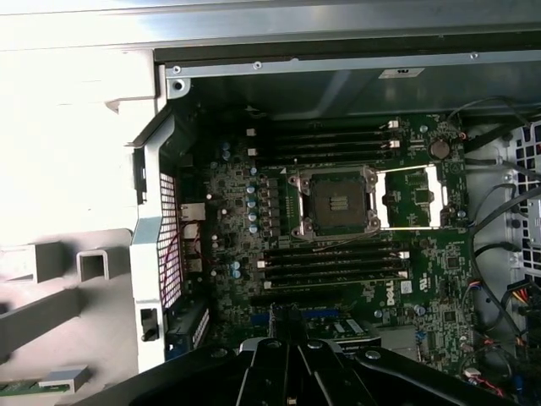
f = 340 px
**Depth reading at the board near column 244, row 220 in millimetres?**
354 mm

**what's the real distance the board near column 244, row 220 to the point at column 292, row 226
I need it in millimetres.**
50 mm

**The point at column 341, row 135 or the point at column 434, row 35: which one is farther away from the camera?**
the point at column 341, row 135

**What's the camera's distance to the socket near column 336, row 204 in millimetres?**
356 mm

